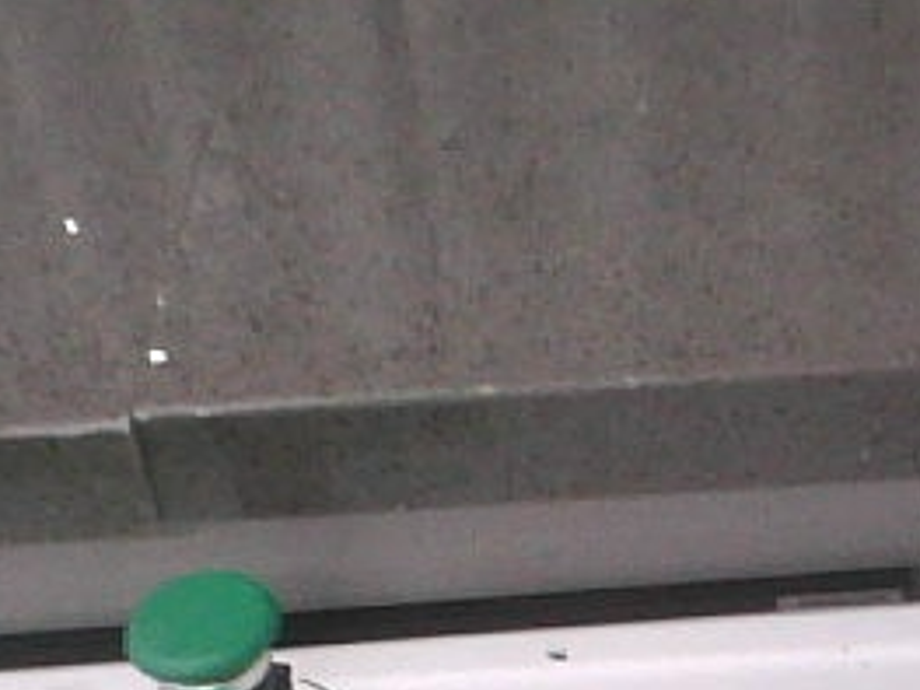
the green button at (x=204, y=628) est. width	0.037 metres
